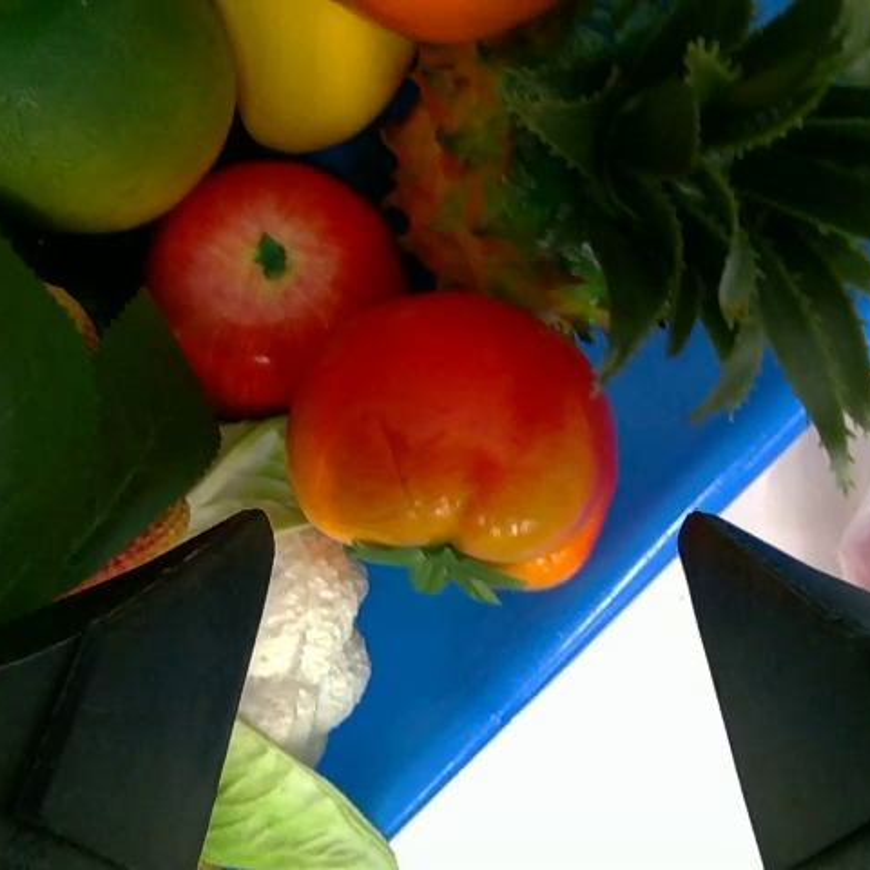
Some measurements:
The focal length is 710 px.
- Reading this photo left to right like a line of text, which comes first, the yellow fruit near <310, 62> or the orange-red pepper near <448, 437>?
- the yellow fruit
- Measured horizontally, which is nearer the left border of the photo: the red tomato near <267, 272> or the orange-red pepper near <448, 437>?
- the red tomato
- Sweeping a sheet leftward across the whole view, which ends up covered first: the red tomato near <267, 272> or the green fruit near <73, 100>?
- the red tomato
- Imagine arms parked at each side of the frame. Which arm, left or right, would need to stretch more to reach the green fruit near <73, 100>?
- right
